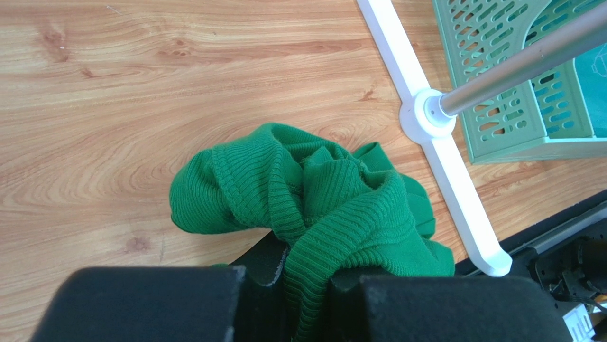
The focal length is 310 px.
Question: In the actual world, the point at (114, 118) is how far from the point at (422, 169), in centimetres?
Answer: From the point at (114, 118) to the point at (422, 169) it is 30.3 cm.

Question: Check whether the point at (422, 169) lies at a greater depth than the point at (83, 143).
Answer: Yes

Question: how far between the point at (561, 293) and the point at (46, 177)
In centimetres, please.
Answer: In the real scene, the point at (561, 293) and the point at (46, 177) are separated by 53.3 cm, point to point.

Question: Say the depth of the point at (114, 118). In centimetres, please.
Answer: Relative to the camera, the point at (114, 118) sits at a depth of 24.3 cm.

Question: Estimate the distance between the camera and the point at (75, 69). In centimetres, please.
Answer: Looking through the camera, the point at (75, 69) is about 24.0 cm away.

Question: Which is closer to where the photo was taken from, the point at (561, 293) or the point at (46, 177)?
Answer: In the comparison between the point at (561, 293) and the point at (46, 177), the closer to the camera is the point at (46, 177).

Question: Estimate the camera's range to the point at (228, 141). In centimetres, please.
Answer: From where the picture was taken, the point at (228, 141) is about 27.7 cm away.

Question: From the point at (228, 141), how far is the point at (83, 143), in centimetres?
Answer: A string stretched from the point at (228, 141) to the point at (83, 143) would measure 10.9 cm.

